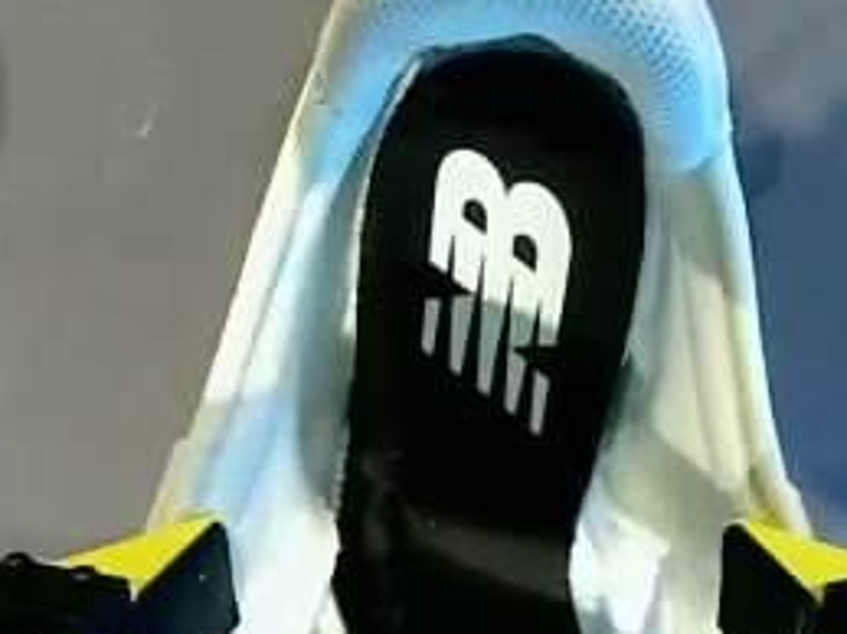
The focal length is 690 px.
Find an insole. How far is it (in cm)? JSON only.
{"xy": [534, 279], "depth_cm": 13.9}
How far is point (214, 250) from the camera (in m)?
0.182
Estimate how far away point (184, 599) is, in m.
0.087
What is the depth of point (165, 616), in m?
0.081
